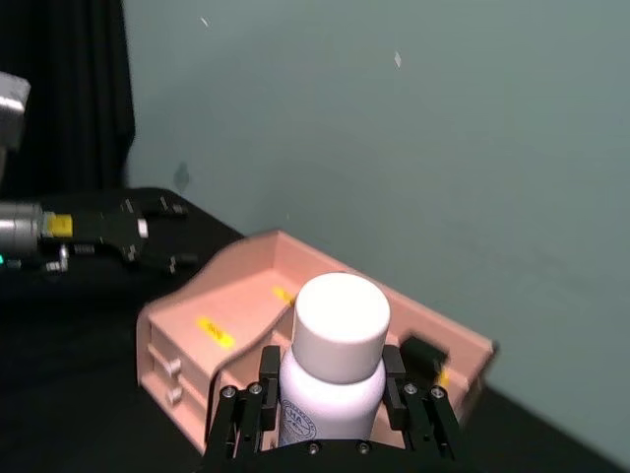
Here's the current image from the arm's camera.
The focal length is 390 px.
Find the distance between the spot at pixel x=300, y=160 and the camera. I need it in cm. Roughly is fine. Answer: 65
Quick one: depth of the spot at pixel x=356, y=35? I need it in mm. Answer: 537
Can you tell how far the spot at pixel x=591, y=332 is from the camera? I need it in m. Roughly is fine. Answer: 0.43
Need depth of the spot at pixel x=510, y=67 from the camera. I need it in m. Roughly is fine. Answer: 0.42
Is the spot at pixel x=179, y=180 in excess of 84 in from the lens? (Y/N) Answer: N
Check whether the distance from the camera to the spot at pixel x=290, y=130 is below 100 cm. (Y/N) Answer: Y
